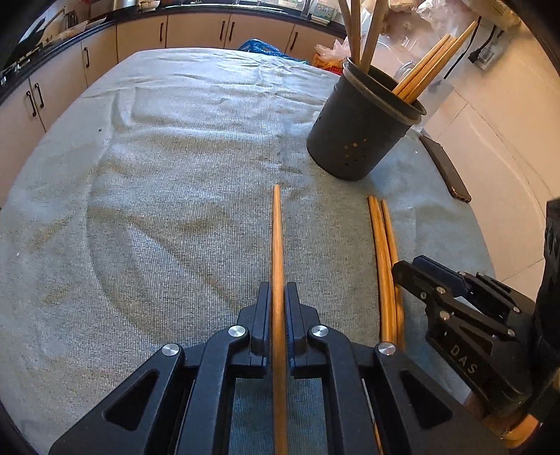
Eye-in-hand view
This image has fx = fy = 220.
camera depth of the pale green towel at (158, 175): 145 millimetres.
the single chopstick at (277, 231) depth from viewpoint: 147 millimetres.
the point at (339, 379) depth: 51 millimetres.
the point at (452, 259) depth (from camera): 204 millimetres.
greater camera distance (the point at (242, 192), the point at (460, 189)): The point at (460, 189).
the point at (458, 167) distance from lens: 422 millimetres.
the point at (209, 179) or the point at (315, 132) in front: The point at (209, 179).
